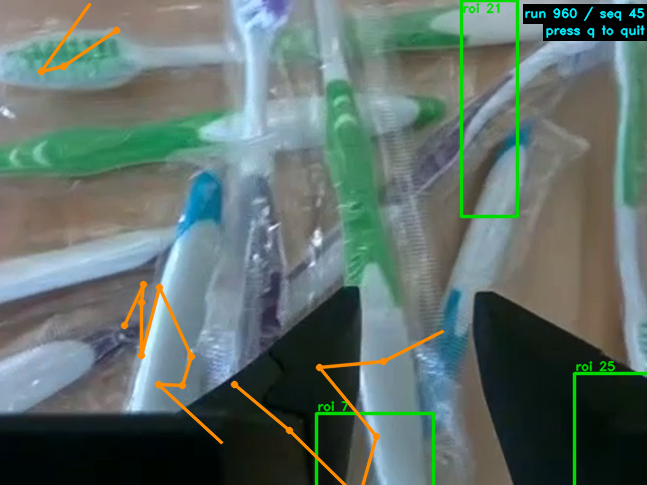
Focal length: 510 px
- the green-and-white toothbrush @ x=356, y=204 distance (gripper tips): 4 centimetres.
